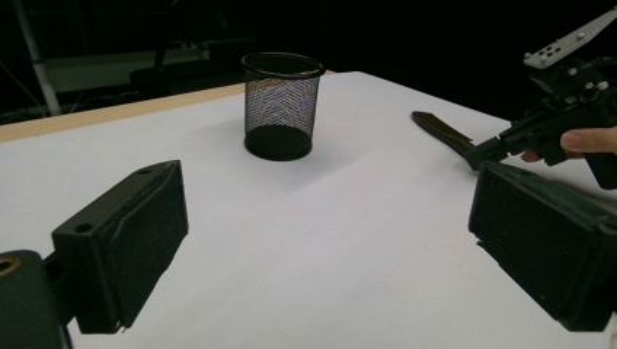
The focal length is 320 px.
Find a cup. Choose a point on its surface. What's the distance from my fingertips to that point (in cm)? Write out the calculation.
Where the fingertips would meet: pixel (337, 192), depth ≈ 11.2 cm
Cup: pixel (280, 130), depth ≈ 33.7 cm
Ahead = object depth - fingertip depth = 33.7 - 11.2 = 22.5 cm
Right of the fingertips ≈ -3.9 cm
Down from the fingertips ≈ -5.3 cm
Distance = √(ahead² + right² + down²) = √(22.5² + (-3.9)² + (-5.3)²) = 23.4 cm
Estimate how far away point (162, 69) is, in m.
0.996
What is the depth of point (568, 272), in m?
0.068
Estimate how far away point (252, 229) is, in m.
0.263
